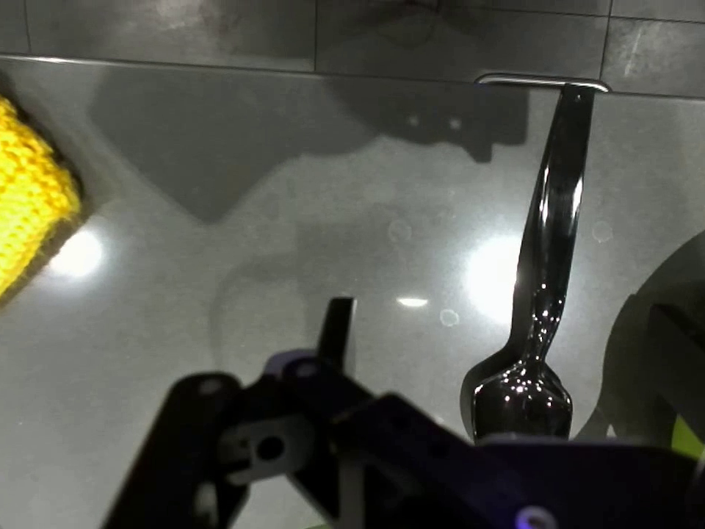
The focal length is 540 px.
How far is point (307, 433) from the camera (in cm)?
11.3
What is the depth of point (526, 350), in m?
0.310
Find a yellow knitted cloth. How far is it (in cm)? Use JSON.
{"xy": [3, 188], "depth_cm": 26.8}
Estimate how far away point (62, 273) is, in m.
0.308
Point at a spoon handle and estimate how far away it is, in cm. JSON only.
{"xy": [545, 261], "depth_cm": 29.6}
